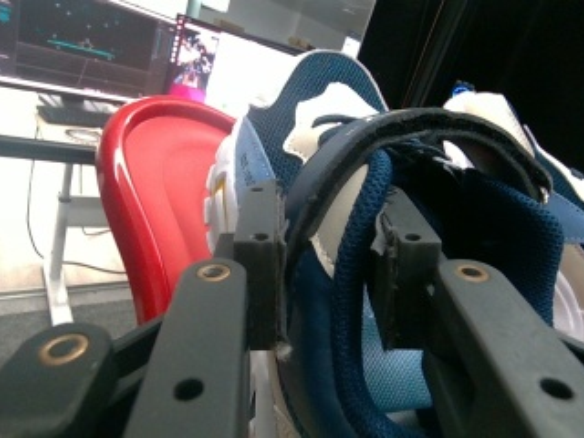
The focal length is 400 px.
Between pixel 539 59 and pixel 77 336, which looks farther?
pixel 539 59

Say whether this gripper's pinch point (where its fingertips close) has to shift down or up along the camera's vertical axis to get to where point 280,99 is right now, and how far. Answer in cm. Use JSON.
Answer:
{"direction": "up", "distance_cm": 4.3}

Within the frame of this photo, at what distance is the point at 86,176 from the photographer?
178.3 cm

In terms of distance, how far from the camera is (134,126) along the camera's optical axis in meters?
0.243

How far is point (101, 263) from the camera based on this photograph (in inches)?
74.24

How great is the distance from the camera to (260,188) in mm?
107

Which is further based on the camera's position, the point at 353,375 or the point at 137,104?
the point at 137,104

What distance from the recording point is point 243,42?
1764 mm

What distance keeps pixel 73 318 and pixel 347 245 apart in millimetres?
1710

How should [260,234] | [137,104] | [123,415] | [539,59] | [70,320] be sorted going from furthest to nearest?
1. [70,320]
2. [539,59]
3. [137,104]
4. [260,234]
5. [123,415]

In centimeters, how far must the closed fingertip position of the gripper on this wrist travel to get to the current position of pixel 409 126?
3.2

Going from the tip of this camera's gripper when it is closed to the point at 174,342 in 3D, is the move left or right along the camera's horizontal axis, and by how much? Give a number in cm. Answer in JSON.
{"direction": "left", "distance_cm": 2.3}

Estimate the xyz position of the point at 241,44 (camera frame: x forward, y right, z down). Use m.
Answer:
(1.762, -0.223, -0.777)

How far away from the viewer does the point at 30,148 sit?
2.783 feet

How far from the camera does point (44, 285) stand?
1626 millimetres

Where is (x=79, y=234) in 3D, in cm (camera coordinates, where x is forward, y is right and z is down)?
(203.4, -109.2, 8.0)

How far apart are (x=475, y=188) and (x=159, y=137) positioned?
19.9 cm

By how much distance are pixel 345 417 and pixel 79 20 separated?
155.4 cm

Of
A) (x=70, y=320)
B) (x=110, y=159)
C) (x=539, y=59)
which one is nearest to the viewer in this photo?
(x=110, y=159)

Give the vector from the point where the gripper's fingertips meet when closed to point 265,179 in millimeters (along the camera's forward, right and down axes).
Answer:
(16, -14, -8)

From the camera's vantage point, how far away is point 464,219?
0.418 ft

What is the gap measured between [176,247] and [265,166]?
11.1 centimetres

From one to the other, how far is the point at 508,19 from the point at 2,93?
1636 mm

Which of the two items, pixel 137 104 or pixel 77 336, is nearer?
pixel 77 336

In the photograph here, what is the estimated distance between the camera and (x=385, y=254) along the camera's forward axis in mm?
85

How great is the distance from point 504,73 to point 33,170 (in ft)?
5.976

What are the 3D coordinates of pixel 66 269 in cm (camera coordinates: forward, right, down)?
(176.7, -100.6, 22.4)
